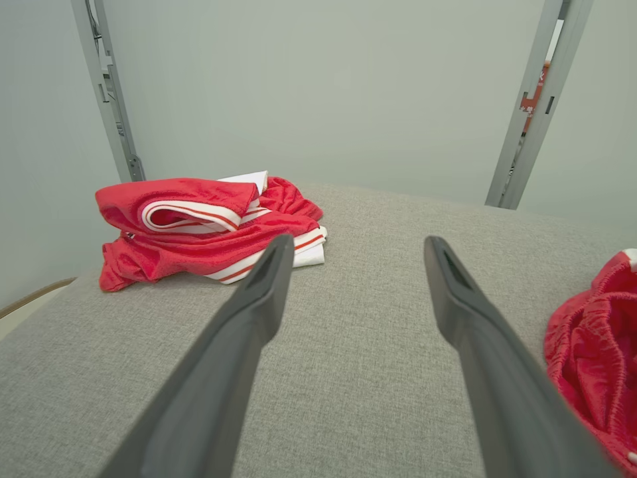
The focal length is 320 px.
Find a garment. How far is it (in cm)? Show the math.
Location: (200, 224)
Opposite edges: (119, 236), (317, 222)
Apparent size = sqrt((317 - 119)^2 + (236 - 222)^2) = 198 px
Physical size ≈ 18.7 cm
Distance from the camera = focal length * physical size / apparent size = 320 * 18.7 / 198 = 30.2 cm
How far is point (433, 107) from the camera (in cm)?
69.1
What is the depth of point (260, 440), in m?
0.192
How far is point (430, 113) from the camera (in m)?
0.697
